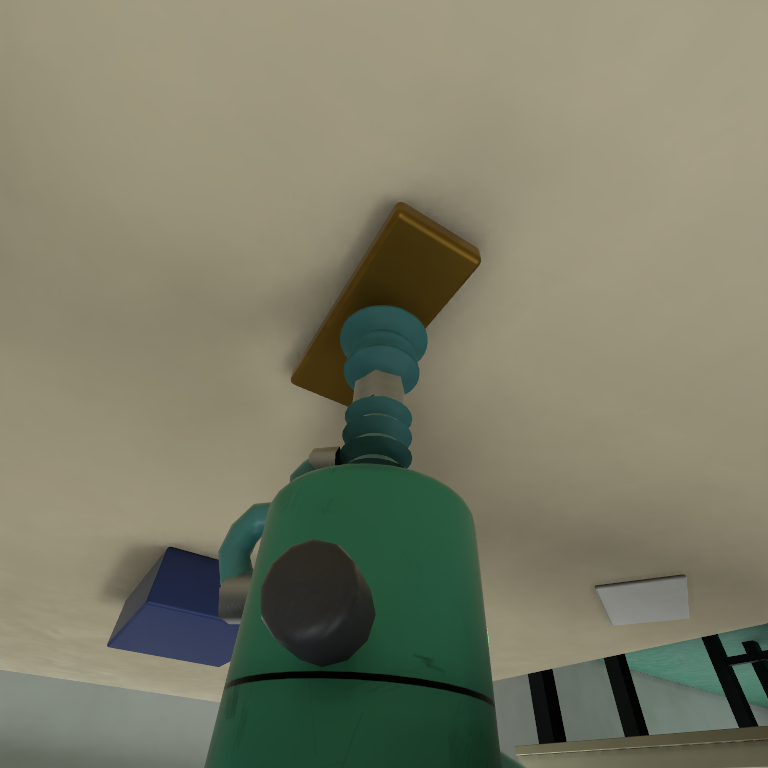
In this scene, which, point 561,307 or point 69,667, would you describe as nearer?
point 561,307

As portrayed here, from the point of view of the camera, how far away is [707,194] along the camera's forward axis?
11.2cm

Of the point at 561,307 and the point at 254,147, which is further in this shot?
the point at 561,307

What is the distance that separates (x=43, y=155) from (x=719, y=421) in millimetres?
240

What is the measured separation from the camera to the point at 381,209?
0.118m

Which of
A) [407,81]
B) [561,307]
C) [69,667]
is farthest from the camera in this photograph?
[69,667]

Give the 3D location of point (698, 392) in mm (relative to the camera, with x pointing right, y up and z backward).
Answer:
(117, -3, -162)

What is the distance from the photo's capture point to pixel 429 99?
99mm

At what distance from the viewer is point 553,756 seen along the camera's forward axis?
1.454 meters

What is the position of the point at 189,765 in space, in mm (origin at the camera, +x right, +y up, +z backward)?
(-751, -1472, -1682)

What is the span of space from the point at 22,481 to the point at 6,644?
1.370 ft

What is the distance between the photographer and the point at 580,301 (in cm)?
13.6

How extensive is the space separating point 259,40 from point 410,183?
4.4cm

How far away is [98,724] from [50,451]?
2059mm

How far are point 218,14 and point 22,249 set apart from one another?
0.092 meters

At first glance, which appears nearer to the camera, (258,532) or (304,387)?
(258,532)

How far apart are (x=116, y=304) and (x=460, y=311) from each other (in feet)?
0.372

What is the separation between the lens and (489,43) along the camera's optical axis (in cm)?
9.2

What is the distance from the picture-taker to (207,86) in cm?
9.9

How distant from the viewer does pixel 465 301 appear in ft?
0.452

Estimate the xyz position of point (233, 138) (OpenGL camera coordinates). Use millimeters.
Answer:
(-37, 60, -107)

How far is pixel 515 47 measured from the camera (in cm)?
9.2

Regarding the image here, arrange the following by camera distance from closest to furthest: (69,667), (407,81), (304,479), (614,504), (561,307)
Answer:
(304,479) → (407,81) → (561,307) → (614,504) → (69,667)
